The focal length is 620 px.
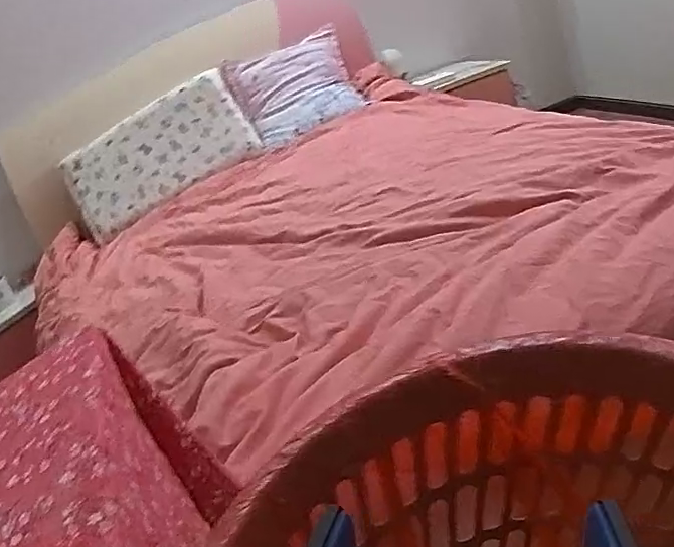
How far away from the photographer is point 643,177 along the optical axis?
0.958 m

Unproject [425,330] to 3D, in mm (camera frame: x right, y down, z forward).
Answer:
(112, 72, 782)

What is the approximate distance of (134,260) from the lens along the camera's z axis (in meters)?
1.648

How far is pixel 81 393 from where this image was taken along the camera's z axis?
0.431 meters

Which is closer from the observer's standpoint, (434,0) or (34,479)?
(34,479)

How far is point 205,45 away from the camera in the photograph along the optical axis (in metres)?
2.201

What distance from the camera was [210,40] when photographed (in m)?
2.206

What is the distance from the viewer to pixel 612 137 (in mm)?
1202

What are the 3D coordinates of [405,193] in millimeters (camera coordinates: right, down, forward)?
(141, -170, 1301)

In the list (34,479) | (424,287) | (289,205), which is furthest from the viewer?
(289,205)

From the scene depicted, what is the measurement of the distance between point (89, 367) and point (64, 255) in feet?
5.214

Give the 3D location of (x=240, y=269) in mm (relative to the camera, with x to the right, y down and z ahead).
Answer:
(-201, -10, 1285)

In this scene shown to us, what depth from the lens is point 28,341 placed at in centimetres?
192.0

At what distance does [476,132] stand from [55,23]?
1.625 m

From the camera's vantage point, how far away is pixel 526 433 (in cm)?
30.3

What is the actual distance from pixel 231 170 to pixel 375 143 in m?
0.564

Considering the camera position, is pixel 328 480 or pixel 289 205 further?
pixel 289 205

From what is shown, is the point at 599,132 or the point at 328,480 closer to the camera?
the point at 328,480

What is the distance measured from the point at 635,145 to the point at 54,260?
5.594 ft

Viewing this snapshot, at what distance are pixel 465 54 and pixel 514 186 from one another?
1806 mm

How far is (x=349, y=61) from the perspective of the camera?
93.60 inches

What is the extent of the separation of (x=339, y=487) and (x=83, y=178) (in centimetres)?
197.0

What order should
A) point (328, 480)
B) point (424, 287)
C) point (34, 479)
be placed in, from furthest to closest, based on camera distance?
point (424, 287) > point (34, 479) > point (328, 480)
